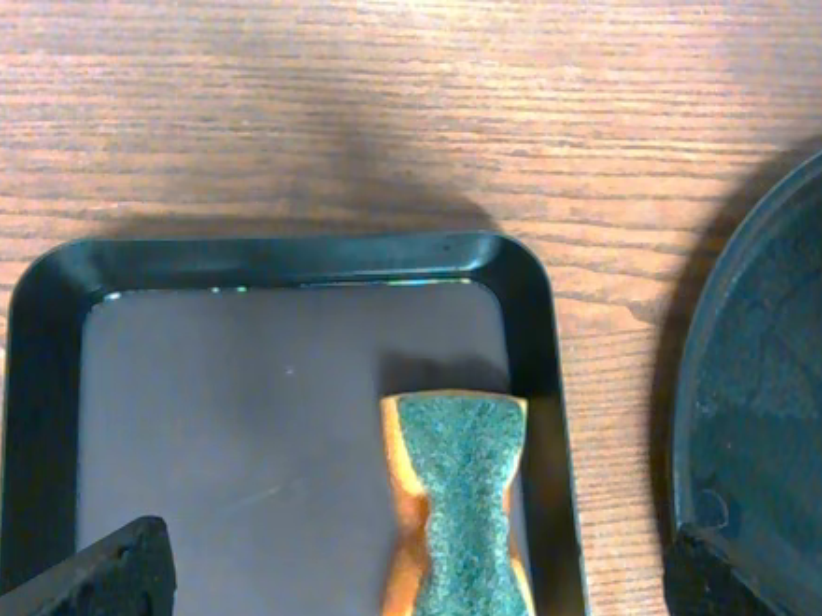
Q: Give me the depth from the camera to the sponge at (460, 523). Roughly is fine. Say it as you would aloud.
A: Two hundred fourteen millimetres.
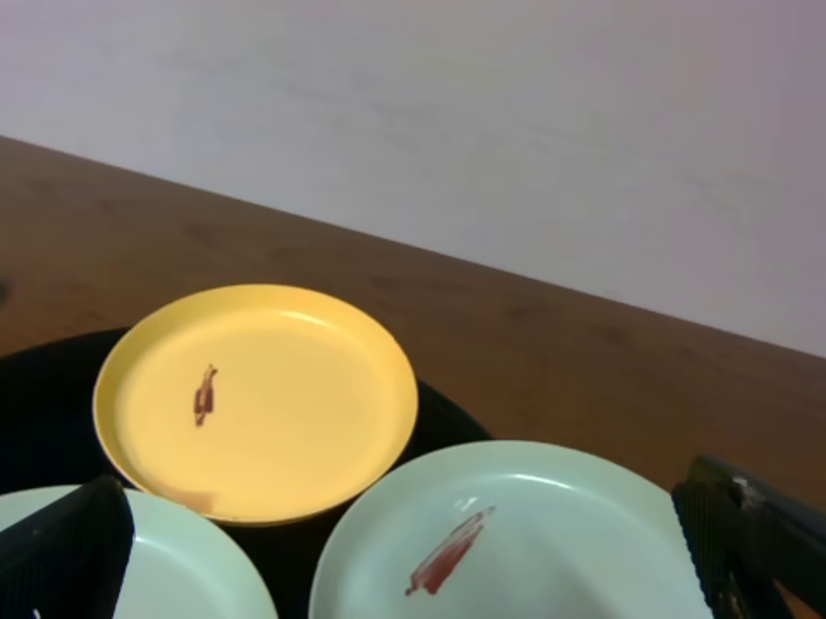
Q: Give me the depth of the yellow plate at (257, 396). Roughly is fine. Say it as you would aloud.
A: Three hundred forty-six millimetres.
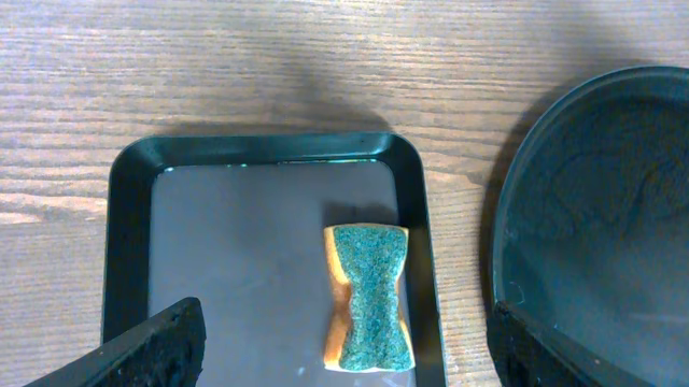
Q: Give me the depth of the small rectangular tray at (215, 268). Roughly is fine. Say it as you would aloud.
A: Two hundred thirty-three millimetres.
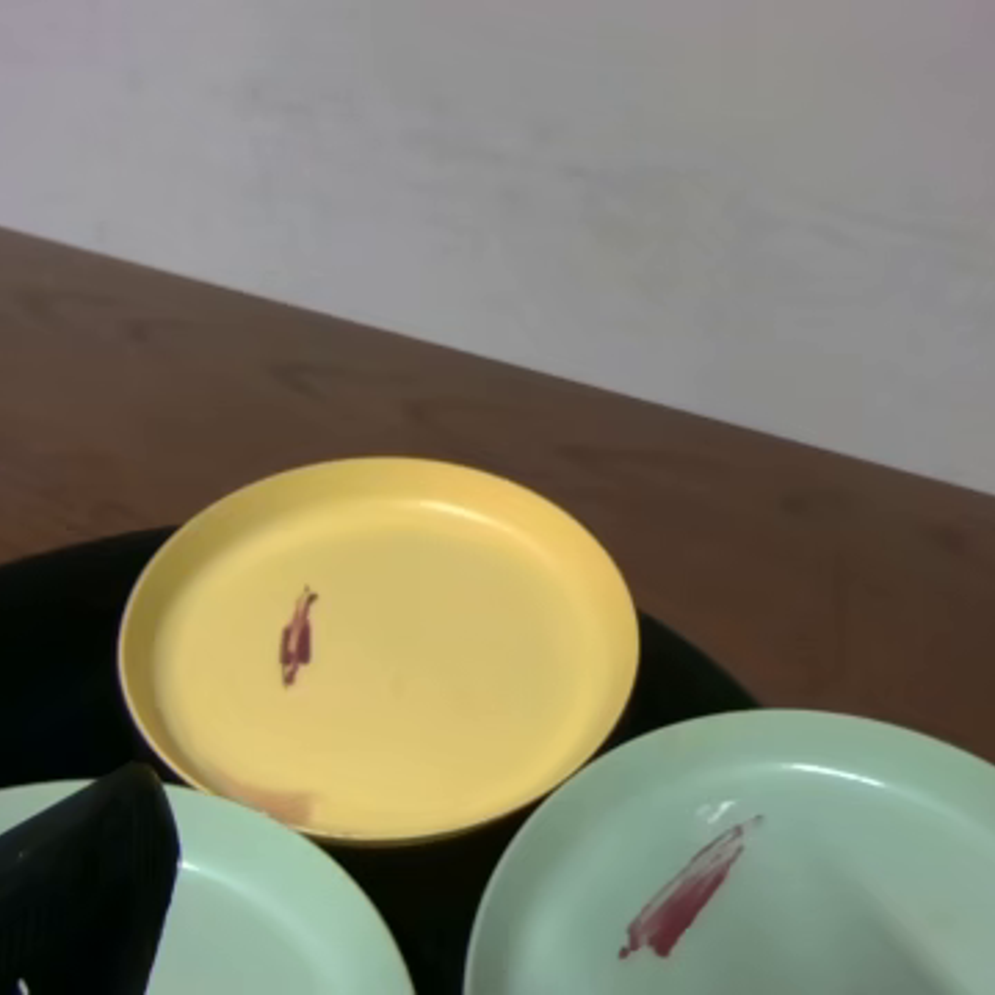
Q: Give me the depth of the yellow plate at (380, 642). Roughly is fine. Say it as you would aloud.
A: Three hundred forty-three millimetres.
